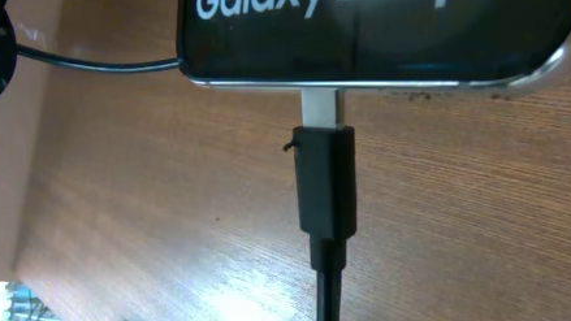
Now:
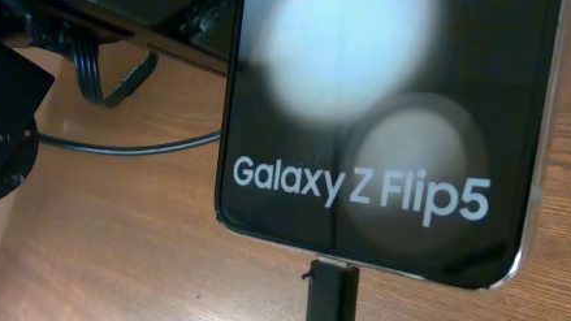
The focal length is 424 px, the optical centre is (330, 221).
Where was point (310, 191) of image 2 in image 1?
moved
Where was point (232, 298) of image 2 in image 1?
[250, 219]
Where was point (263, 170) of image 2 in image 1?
moved
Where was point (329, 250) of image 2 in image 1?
moved
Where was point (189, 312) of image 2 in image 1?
[210, 235]
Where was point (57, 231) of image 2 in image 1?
[80, 161]
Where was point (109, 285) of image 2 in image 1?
[133, 211]
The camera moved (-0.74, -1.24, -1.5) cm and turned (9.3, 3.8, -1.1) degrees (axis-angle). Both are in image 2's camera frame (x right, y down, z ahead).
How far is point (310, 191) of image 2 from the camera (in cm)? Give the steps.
Same point in image 1: it moved, so can't triangulate
Depth by eye: about 8.7 cm
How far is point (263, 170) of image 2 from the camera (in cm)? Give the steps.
Same point in image 1: it moved, so can't triangulate
Depth by eye: about 9.3 cm
